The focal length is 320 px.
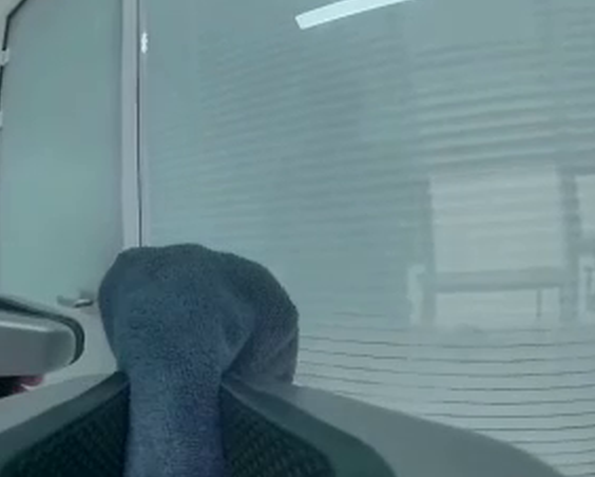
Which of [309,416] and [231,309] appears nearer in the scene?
[309,416]

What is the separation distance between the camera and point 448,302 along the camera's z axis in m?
0.490

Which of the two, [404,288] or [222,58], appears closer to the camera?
[404,288]

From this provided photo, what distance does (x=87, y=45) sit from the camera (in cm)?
68.9

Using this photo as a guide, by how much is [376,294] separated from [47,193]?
0.923 meters

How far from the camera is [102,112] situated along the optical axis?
67.0cm

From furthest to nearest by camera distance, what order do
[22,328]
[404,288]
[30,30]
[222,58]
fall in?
1. [30,30]
2. [222,58]
3. [404,288]
4. [22,328]

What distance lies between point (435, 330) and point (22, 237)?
1184mm

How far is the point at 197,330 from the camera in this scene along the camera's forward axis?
0.096 meters

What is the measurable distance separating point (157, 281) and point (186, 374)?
0.031 m

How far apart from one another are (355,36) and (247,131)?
25.1 centimetres

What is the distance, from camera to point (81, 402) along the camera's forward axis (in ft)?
0.237

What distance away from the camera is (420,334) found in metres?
0.501

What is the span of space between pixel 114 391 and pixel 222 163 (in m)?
0.548

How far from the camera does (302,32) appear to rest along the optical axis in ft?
1.752

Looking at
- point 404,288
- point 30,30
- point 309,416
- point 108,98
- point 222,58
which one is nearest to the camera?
point 309,416

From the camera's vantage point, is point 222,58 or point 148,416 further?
point 222,58

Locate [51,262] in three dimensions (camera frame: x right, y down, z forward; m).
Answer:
(-0.713, 0.087, 0.752)

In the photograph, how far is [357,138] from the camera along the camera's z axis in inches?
20.50

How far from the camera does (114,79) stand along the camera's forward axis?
65.4cm

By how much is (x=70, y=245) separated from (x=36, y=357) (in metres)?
0.795

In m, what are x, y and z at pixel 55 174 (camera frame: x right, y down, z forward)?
(-0.697, -0.191, 0.739)

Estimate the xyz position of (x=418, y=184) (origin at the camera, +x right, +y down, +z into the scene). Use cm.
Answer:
(18.3, -7.7, 49.8)
